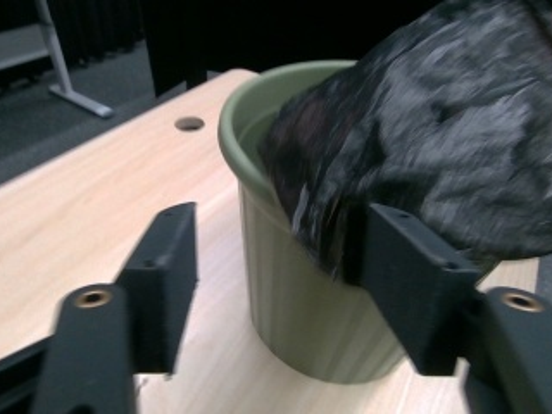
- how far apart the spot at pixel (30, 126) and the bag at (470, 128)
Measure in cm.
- 209.0 cm
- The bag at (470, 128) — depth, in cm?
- 13.7 cm
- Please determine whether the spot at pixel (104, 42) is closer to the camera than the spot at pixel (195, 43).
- No
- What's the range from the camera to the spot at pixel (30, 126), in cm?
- 174.5 cm
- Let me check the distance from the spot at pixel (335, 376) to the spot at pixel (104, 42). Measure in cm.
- 265.3 cm
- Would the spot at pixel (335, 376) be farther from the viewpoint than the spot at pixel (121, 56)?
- No
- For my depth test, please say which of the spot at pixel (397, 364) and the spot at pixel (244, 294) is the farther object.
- The spot at pixel (244, 294)
